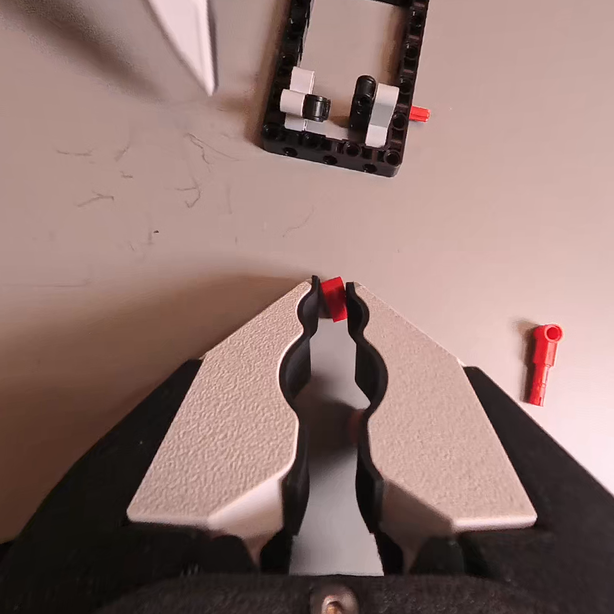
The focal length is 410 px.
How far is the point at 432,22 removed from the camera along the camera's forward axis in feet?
0.60

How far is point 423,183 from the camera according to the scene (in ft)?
0.55

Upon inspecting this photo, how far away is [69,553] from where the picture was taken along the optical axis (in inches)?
2.37

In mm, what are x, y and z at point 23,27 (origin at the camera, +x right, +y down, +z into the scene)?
(-113, -112, 181)

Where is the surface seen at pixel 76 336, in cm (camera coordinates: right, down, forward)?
(-8.3, 1.1, 15.8)

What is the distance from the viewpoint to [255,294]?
0.526ft

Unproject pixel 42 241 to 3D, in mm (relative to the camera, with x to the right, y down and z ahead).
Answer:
(-98, -24, 164)

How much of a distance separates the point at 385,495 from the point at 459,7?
20.9cm

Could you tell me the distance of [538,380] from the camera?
14.8cm

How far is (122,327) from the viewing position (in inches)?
6.23

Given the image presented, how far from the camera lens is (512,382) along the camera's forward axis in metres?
0.15

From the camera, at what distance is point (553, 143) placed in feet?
0.56

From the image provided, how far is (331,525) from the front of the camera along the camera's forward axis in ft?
0.47

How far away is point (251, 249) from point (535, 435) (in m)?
0.12
